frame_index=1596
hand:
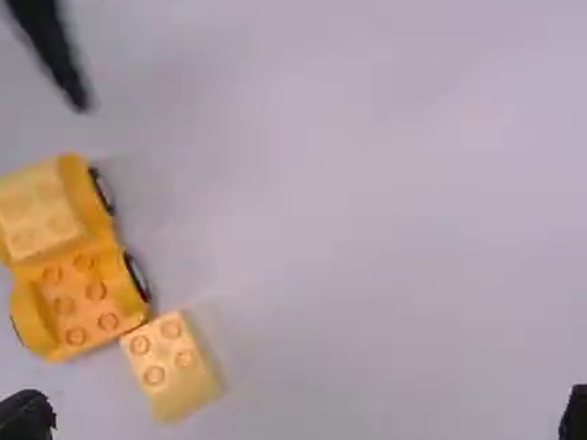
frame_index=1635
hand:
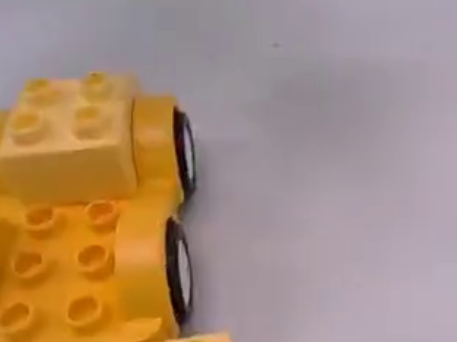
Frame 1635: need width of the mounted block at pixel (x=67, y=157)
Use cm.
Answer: I'd say 3cm.
